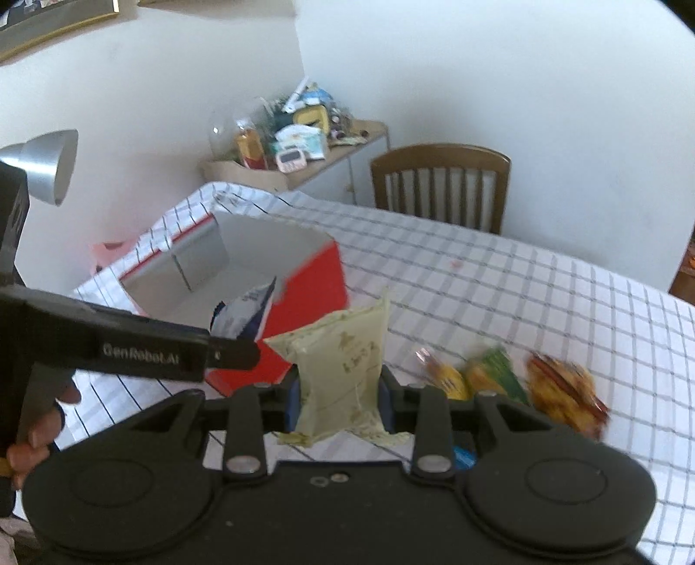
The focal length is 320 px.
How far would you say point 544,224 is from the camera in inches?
39.90

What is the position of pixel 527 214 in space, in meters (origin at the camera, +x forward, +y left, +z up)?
(1.032, -0.696, 0.301)

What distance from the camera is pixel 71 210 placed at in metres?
0.577

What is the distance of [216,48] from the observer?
0.746m

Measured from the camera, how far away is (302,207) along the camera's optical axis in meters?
0.711

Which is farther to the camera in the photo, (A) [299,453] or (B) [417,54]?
(B) [417,54]

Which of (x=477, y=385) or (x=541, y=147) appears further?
(x=541, y=147)

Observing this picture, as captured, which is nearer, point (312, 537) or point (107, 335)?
point (312, 537)

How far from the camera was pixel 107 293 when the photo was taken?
0.551 metres

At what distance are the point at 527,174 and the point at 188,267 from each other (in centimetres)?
108.0

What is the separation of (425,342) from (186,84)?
3.086 feet

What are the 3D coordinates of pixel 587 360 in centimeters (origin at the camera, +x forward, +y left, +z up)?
(31.0, -30.7, -8.0)

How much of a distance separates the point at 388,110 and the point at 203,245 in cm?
91.4

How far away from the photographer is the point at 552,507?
0.038 meters

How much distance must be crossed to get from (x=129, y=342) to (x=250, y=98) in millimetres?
1108

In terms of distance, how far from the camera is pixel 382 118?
110.1 cm

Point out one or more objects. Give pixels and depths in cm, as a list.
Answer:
- soft green pouch [343, 365]: 13.0 cm

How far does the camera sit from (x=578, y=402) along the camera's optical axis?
218mm
